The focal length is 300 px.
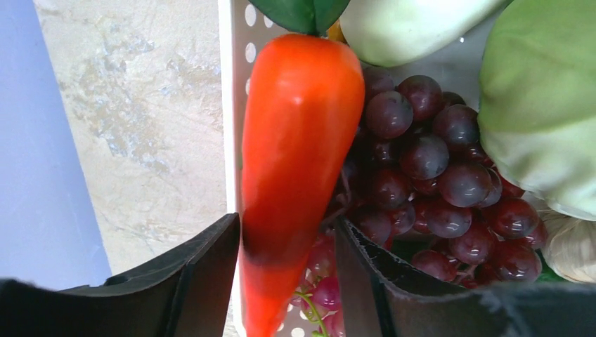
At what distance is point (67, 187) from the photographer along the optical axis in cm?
33.3

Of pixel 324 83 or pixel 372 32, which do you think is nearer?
pixel 324 83

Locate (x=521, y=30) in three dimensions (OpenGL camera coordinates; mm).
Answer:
(74, 47, -102)

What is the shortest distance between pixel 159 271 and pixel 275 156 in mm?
48

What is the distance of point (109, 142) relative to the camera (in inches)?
11.57

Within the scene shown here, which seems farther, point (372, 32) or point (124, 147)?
point (124, 147)

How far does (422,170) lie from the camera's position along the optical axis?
0.421ft

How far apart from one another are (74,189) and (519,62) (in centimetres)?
41.2

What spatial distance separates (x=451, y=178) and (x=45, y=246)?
1.310 ft

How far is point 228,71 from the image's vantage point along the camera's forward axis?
12.5 centimetres

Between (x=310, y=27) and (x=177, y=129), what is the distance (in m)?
0.193

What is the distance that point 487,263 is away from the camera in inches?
5.86

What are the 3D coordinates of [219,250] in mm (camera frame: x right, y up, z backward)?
(-28, -28, -103)

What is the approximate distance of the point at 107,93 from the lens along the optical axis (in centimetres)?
27.0

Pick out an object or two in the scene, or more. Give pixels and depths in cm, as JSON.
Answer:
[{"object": "white radish", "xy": [407, 24], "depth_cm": 11.8}, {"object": "white basket", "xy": [230, 105], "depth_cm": 13.0}, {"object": "orange carrot", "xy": [299, 140], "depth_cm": 9.8}, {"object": "green cabbage", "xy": [548, 105], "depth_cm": 9.2}]

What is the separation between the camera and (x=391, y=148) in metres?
0.136

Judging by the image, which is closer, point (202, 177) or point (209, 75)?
point (209, 75)

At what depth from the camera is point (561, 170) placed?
97mm
